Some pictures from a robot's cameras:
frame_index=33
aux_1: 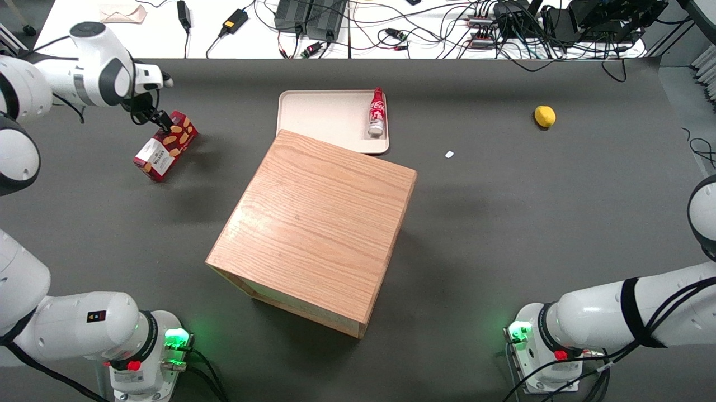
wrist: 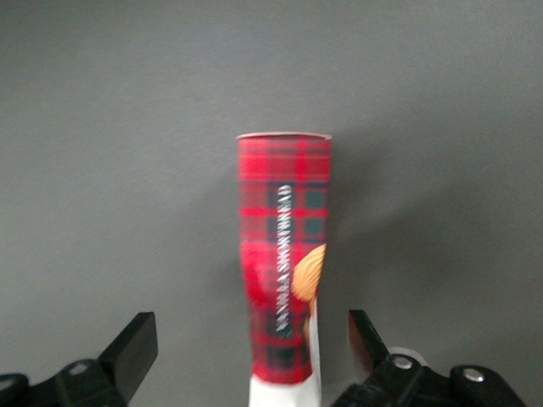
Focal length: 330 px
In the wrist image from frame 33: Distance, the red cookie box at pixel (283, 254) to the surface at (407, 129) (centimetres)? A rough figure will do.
14cm
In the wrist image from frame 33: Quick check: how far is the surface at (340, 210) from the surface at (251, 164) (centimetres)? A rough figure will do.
12cm
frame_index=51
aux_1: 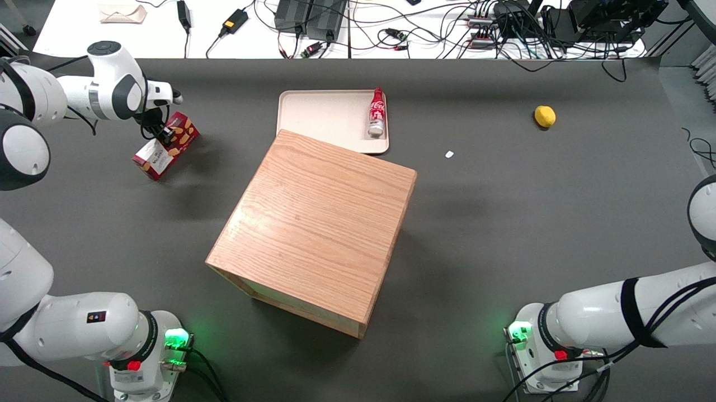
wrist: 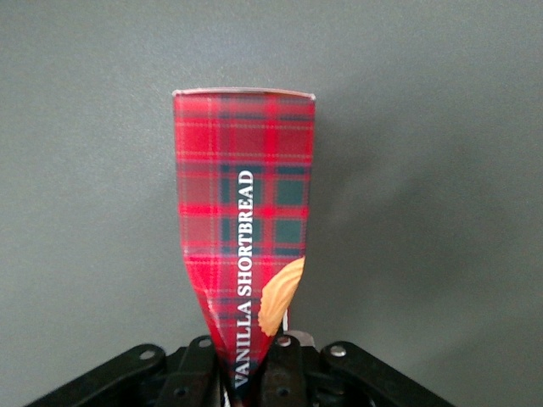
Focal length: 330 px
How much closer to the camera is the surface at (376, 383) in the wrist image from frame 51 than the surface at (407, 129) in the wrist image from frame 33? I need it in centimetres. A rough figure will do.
14cm
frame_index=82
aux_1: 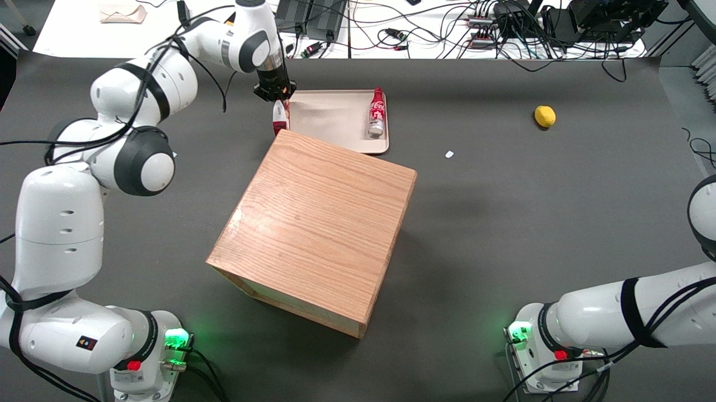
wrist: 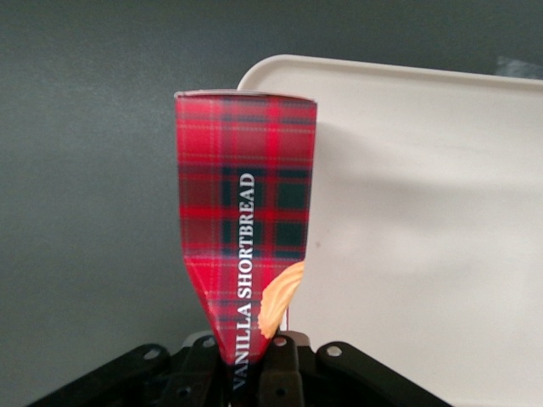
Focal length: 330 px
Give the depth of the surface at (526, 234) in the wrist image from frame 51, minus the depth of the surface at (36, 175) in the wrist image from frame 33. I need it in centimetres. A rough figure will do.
-5cm
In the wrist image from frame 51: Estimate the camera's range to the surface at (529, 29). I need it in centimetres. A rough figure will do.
18cm
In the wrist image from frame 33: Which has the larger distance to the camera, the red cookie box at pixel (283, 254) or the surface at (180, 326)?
the surface at (180, 326)
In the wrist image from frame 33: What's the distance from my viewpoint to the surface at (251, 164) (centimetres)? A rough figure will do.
15cm
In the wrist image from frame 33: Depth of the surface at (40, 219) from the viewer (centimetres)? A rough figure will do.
26cm
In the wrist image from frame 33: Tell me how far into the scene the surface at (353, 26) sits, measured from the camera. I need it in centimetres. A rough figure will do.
22cm
